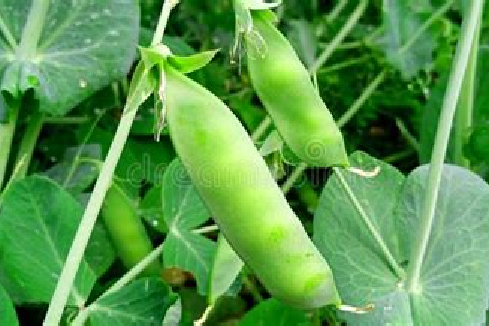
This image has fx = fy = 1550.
the pea pod at pixel <244, 195> z distance from camera: 40.2 centimetres
true length of the pea pod at pixel <244, 195>: 7.3 centimetres
the pea pod at pixel <244, 195> width: 1.8 centimetres
viewer distance to the green leaf at pixel <38, 241>: 47.1 centimetres
Euclidean the green leaf at pixel <38, 241>–the pea pod at pixel <244, 195>: 9.5 centimetres
